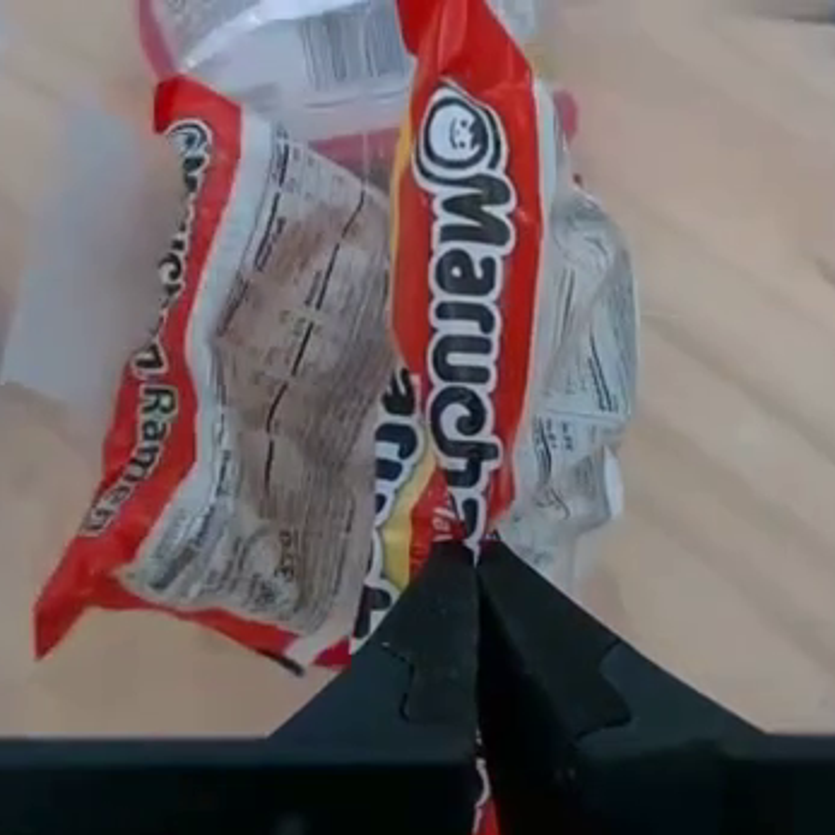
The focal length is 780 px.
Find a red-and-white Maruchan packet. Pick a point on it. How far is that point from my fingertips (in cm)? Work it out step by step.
Where the fingertips would meet: at (480, 570), depth ≈ 10.9 cm
Red-and-white Maruchan packet: at (224, 533), depth ≈ 16.5 cm
Forward = object depth - fingertip depth = 16.5 - 10.9 = 5.6 cm
Right of the fingertips ≈ -4.9 cm
Down from the fingertips ≈ 0.2 cm
Total distance = sqrt(forward^2 + right^2 + down^2) = sqrt(5.6^2 + (-4.9)^2 + 0.2^2) = 7.4 cm
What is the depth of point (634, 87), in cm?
26.8
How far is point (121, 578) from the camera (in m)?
0.163
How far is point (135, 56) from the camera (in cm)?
27.8
